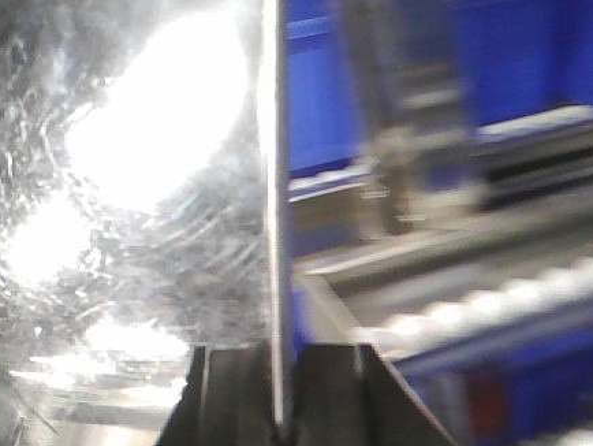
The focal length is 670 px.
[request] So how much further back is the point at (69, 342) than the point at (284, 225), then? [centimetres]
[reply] 4.6 cm
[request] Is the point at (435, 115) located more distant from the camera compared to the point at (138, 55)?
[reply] yep
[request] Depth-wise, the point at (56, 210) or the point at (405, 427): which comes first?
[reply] the point at (405, 427)
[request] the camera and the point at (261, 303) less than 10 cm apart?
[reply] nope
